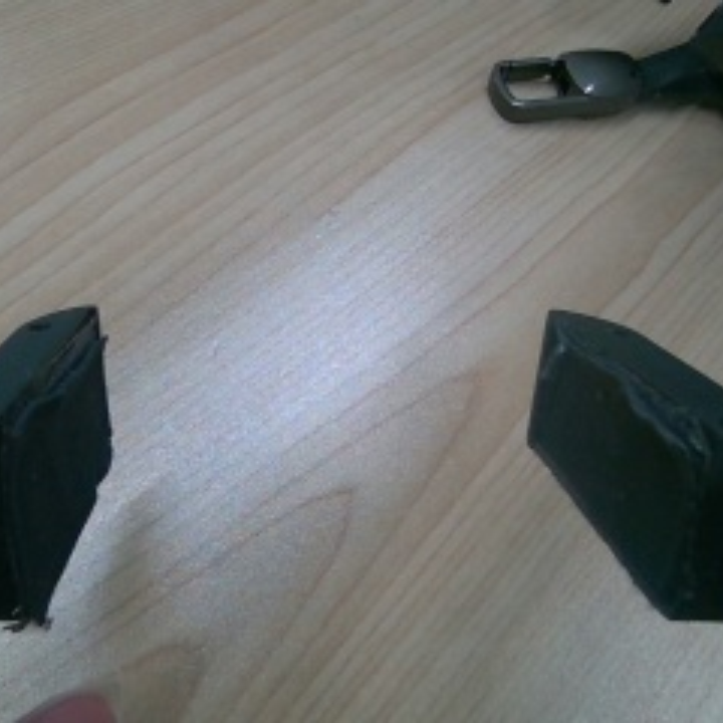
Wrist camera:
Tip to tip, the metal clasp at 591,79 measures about 4.2 centimetres.
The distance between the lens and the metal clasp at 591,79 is 18.4 centimetres.
